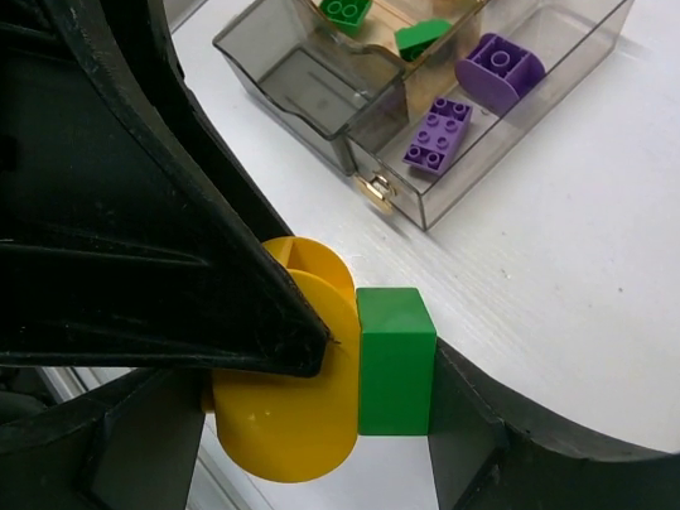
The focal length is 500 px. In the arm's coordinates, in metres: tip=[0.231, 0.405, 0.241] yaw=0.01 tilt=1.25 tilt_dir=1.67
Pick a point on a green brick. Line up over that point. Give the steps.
Green brick: pixel (395, 361)
Going straight down, the gripper lands at: (314, 346)
Error right in the image ≈ 0.027 m
Error up in the image ≈ -0.009 m
Image right, in the arm's axes = (cos(yaw), sin(yaw)) = (cos(0.01), sin(0.01)) = (1.000, 0.010)
Image up, in the arm's axes = (-sin(yaw), cos(yaw)) = (-0.010, 1.000)
Move = error right · image right + error up · image up = 0.027 · (1.000, 0.010) + (-0.009) · (-0.010, 1.000) = (0.027, -0.009) m
Goal = tip + move = (0.231, 0.405) + (0.027, -0.009) = (0.258, 0.396) m
Distance to move = √(0.027² + (-0.009)²) = 0.028 m
Lined up already (within 0.02 m)? 0.028 ≥ 0.02, so no
